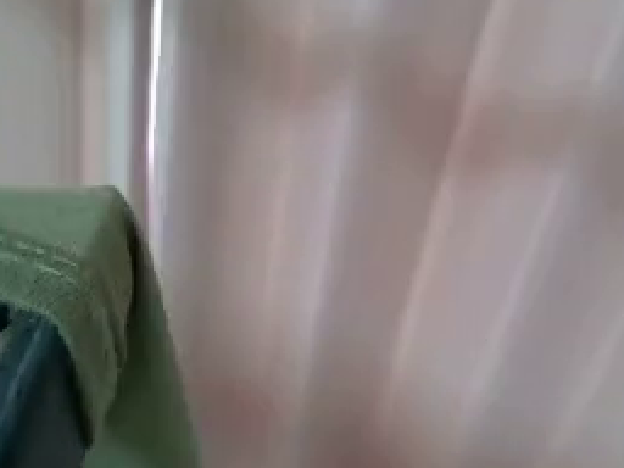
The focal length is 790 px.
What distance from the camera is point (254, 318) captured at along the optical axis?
81.5 centimetres

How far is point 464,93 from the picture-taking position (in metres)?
0.614

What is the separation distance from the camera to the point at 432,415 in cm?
81.7

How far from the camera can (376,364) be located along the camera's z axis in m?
0.800

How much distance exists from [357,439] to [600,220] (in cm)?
38.4

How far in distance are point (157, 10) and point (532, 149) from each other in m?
0.320

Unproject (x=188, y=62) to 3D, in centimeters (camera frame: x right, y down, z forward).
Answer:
(-10.0, -14.2, 67.3)

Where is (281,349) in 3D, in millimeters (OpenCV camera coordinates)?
(-30, 122, 829)

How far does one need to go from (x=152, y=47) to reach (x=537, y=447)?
53.8cm

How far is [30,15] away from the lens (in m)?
0.691

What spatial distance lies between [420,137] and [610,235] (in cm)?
17.8

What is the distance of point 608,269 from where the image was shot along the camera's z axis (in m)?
0.660

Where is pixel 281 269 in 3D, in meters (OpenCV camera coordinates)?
(-0.027, 0.035, 0.769)

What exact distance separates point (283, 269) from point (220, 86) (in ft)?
0.619

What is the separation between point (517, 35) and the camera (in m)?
0.576

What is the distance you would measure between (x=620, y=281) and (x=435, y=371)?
208 millimetres

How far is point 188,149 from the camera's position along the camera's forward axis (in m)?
0.724

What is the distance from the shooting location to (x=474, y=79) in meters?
0.605
